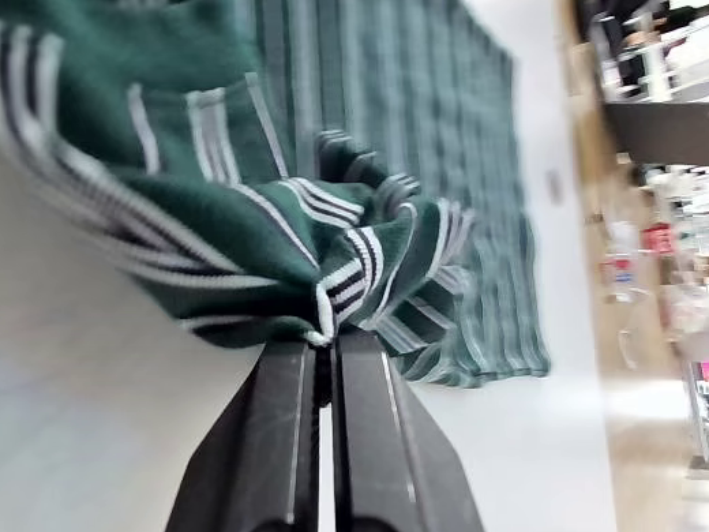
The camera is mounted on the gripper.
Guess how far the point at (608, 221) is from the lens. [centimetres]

Approximately 68.5 centimetres.

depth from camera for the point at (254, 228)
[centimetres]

Approximately 8.8 centimetres.

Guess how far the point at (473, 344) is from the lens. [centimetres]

Approximately 28.9 centimetres.

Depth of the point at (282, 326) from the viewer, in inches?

Approximately 3.4 inches.

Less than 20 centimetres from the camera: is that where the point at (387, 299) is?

Yes.

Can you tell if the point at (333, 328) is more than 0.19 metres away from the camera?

No.

